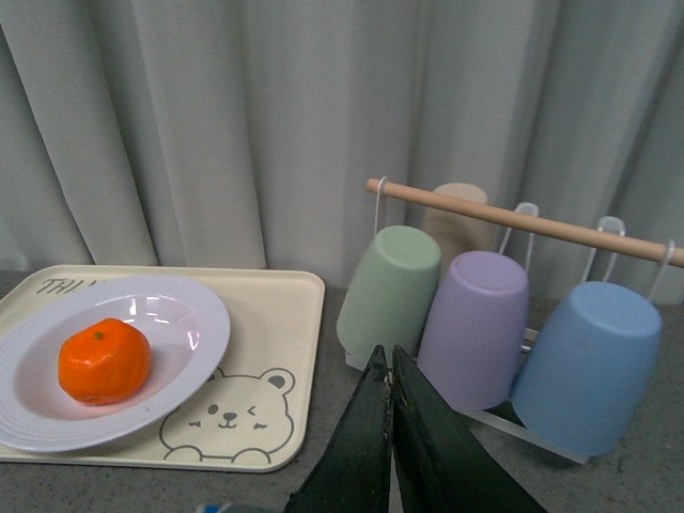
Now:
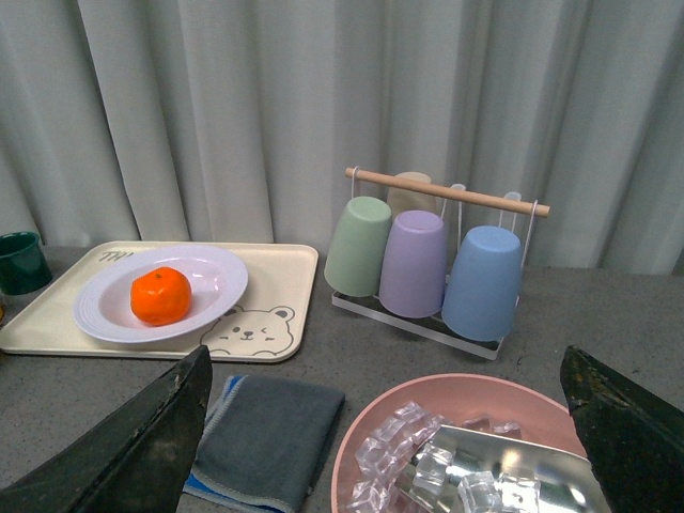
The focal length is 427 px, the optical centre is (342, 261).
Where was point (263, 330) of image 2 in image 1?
[251, 411]
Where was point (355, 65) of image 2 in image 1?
[380, 31]
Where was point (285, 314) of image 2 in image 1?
[283, 382]
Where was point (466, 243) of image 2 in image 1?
[569, 311]
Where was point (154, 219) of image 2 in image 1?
[108, 239]
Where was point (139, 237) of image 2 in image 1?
[91, 260]
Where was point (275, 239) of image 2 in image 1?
[267, 263]
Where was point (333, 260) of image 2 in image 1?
[352, 317]
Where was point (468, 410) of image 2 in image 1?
out of view
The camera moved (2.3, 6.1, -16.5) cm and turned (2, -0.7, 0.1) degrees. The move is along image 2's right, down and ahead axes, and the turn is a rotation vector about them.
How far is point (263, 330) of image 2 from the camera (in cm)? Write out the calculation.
Match in image 1: (251, 411)
Lens distortion: small
With the camera's turn undone = (251, 411) rotated by (-2, 0.7, -0.1) degrees = (256, 428)
Parallax in y = 428 − 330 = 98 px
Pixels from centre = 428 − 261 = 167 px
Depth = (focal length × move down − pixels from centre × move ahead) / parallax = (427 × 6.1 − 167 × (-16.5)) / 98 = (2604.7 − (-2755.5)) / 98 = 5360.2 / 98 = 54.7 cm
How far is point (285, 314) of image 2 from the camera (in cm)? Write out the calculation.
Match in image 1: (283, 382)
Lens distortion: small
With the camera's turn undone = (283, 382) rotated by (-2, 0.7, -0.1) degrees = (288, 398)
Parallax in y = 398 − 314 = 84 px
Pixels from centre = 398 − 261 = 137 px
Depth = (focal length × move down − pixels from centre × move ahead) / parallax = (427 × 6.1 − 137 × (-16.5)) / 84 = (2604.7 − (-2260.5)) / 84 = 4865.2 / 84 = 57.9 cm
